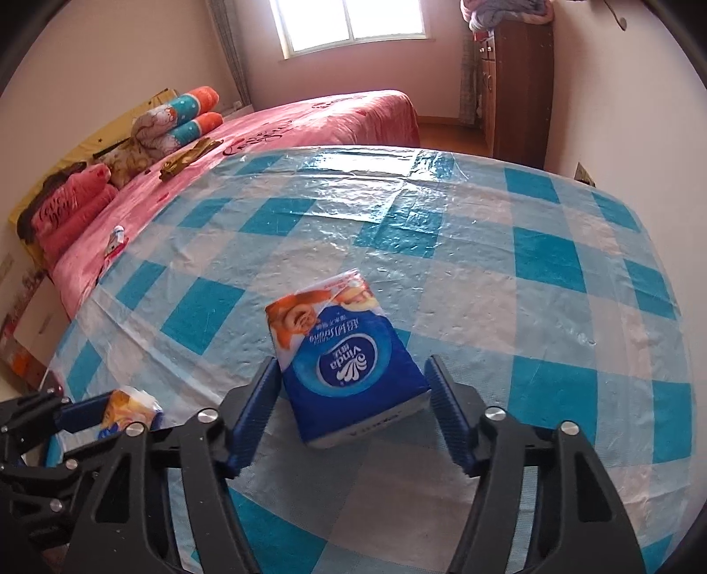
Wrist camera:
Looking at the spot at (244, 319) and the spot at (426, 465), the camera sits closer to the spot at (426, 465).
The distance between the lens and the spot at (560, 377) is 4.2 inches.
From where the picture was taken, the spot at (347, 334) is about 4.5 inches away.
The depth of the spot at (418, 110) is 79.8 inches.
